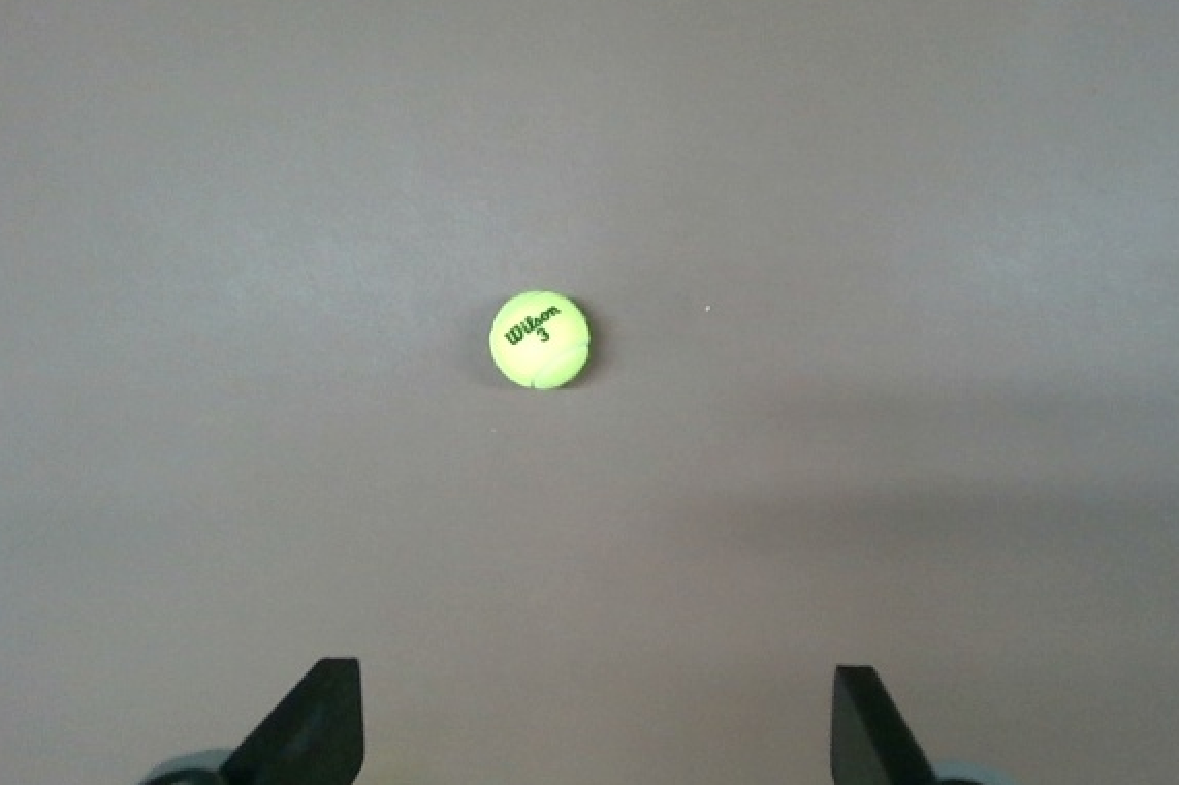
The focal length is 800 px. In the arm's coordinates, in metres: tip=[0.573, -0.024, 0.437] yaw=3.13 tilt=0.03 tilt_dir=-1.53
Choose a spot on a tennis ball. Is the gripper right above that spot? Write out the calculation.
Tennis ball: pixel (539, 341)
Spot straight below the gripper: (637, 454)
Error right in the picture: about -0.061 m
Error up in the picture: about 0.084 m
Picture right, in the arm's axes = (cos(yaw), sin(yaw)) = (cos(3.13), sin(3.13)) = (-1.000, 0.012)
Picture up, in the arm's axes = (-sin(yaw), cos(yaw)) = (-0.012, -1.000)
Move = error right * picture right + error up * picture up = -0.061 * (-1.000, 0.012) + 0.084 * (-0.012, -1.000) = (0.060, -0.085) m
Goal = tip + move = (0.573, -0.024) + (0.060, -0.085) = (0.633, -0.109) m
Length of the move = sqrt(0.060^2 + (-0.085)^2) = 0.104 m
Lined up (within 0.02 m)? 0.104 >= 0.02, so no
